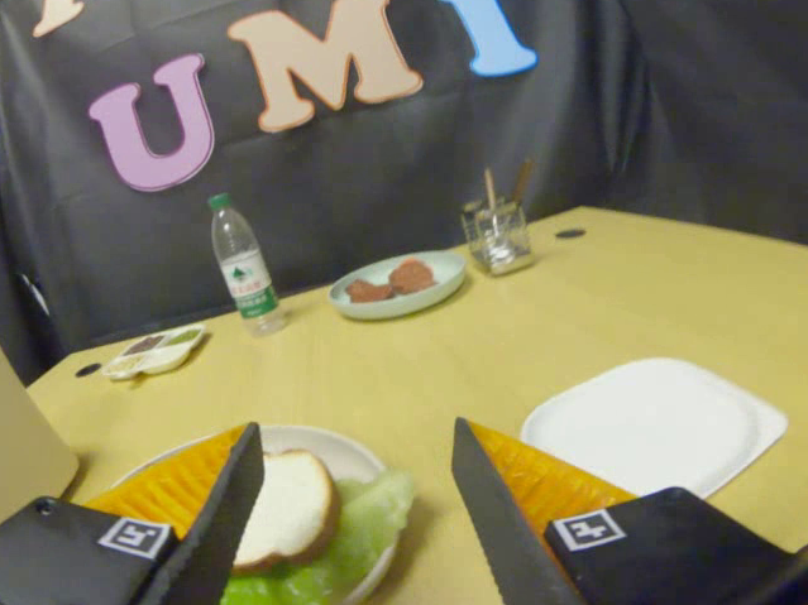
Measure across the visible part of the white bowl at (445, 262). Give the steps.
True size ~ 20.8 cm
Edges: (332, 302), (464, 269)
Size in pixels = sqrt((464 - 332)**2 + (302 - 269)**2) = 136 px
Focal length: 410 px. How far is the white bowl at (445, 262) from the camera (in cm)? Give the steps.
Depth = focal length * true size / size in pixels = 410 * 20.8 / 136 = 62.7 cm
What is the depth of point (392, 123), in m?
0.843
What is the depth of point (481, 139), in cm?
85.6
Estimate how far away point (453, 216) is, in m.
0.895
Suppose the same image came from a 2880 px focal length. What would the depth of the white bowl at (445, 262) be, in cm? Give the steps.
Depth = focal length * true size / size in pixels = 2880 * 20.8 / 136 = 440.5 cm
